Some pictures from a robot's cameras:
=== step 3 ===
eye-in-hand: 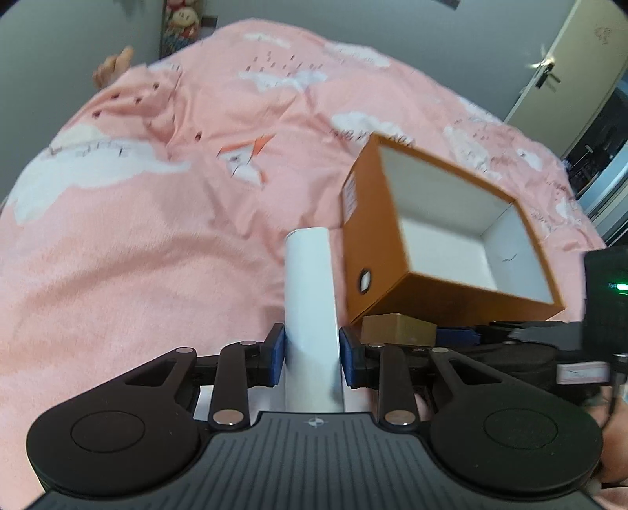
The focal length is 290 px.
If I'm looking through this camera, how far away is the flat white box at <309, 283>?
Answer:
Roughly 135 mm.
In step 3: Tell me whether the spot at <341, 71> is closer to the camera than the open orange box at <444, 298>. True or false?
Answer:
False.
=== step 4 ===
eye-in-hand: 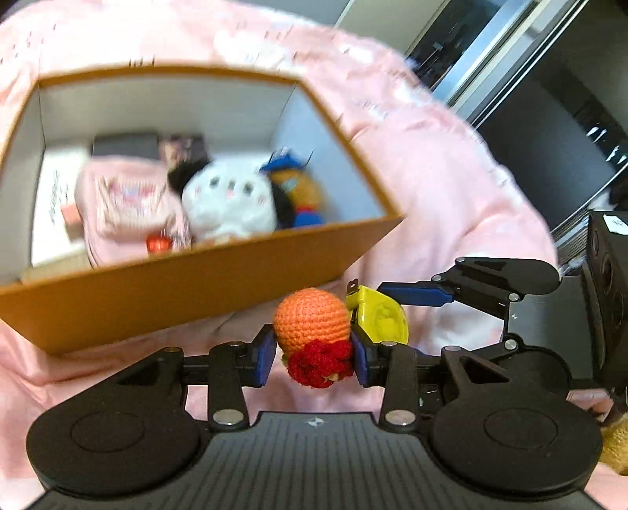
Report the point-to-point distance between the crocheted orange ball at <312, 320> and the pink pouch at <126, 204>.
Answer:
The distance is about 166 mm.
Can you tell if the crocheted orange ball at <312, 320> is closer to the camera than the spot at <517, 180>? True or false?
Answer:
True.
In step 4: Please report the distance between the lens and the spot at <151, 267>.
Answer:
Maybe 127 mm.
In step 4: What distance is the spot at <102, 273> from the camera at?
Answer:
It's about 110 mm away.
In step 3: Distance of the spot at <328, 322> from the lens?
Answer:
Approximately 131 mm.
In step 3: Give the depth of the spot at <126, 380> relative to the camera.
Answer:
About 68 mm.
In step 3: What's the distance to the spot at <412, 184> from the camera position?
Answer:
About 411 mm from the camera.
